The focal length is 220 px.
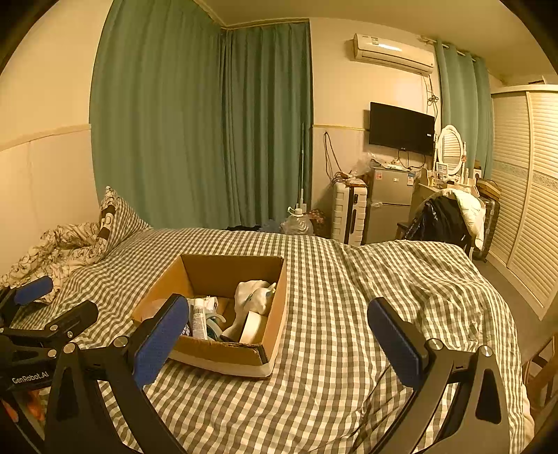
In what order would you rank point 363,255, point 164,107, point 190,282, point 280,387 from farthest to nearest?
point 164,107 → point 363,255 → point 190,282 → point 280,387

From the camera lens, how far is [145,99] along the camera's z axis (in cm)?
90.5

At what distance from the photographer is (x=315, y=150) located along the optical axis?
2.043 m

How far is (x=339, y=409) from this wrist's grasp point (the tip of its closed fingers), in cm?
24.7

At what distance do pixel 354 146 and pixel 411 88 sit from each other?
0.982 meters

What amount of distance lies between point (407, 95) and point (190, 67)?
207.2 cm

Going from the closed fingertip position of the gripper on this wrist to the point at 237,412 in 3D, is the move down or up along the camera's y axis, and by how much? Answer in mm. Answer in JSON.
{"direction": "down", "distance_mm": 210}

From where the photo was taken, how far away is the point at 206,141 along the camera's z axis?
69.55 inches

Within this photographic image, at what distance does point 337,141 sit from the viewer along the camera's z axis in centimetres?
195.6

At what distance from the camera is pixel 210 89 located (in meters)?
1.646

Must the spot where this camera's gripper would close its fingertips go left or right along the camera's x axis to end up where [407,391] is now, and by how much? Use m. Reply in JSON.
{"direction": "right", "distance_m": 0.192}

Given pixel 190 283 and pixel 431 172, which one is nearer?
pixel 190 283

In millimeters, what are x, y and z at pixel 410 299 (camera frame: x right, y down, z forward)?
(287, 142, 391)

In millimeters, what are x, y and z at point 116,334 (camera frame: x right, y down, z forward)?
(-340, 211, 319)

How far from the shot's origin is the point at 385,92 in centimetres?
163.0

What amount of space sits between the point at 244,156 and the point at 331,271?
198.3cm

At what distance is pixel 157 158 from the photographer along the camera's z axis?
114.2 centimetres

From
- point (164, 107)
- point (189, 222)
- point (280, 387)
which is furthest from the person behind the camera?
point (189, 222)

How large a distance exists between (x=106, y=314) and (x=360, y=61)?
2.611m

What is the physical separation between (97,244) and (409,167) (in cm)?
245.9

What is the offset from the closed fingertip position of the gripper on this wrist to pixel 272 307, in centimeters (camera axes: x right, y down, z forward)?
(-0.9, 6.2, 14.9)

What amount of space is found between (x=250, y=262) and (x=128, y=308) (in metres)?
0.326

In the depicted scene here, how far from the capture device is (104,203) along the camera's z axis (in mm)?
576

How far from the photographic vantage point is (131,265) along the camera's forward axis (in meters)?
0.541

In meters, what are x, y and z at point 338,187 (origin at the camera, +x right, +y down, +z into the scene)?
(0.495, -0.391, 1.723)

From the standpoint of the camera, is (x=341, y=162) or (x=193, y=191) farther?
(x=341, y=162)

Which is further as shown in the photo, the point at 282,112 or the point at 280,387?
the point at 282,112
